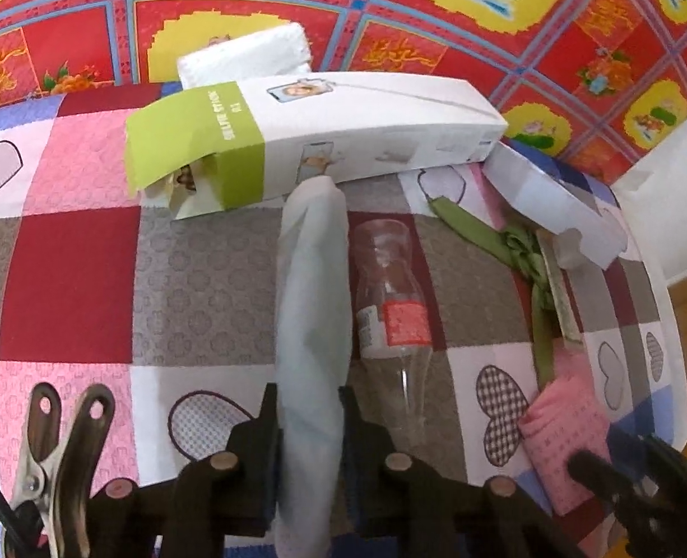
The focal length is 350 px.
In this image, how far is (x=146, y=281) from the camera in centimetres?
13.4

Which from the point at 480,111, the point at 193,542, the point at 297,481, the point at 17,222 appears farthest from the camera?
the point at 480,111

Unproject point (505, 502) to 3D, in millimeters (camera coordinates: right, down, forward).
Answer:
(40, 51, 62)

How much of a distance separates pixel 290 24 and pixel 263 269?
0.156 m

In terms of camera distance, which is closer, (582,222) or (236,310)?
(236,310)

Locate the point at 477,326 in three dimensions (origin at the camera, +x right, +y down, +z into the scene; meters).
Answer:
(0.076, 0.025, 0.182)

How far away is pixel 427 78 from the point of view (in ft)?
0.641

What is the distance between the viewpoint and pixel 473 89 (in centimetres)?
20.6

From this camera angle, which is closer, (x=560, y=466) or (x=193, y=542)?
(x=193, y=542)

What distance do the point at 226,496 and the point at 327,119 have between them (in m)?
0.154

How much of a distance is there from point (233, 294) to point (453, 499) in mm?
118

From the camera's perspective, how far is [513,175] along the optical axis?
0.649 feet

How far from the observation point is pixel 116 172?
14.9cm

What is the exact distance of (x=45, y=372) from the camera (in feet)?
0.333

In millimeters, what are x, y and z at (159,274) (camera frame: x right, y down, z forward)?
(-81, -3, 137)

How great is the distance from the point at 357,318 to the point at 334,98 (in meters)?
0.110

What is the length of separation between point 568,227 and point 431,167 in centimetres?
10.5

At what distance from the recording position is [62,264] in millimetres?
122

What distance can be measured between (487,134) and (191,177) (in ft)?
0.601

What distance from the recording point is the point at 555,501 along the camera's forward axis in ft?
0.481

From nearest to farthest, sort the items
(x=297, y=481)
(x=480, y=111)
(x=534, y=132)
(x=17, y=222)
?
1. (x=297, y=481)
2. (x=17, y=222)
3. (x=480, y=111)
4. (x=534, y=132)

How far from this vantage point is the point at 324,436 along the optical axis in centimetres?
9.1
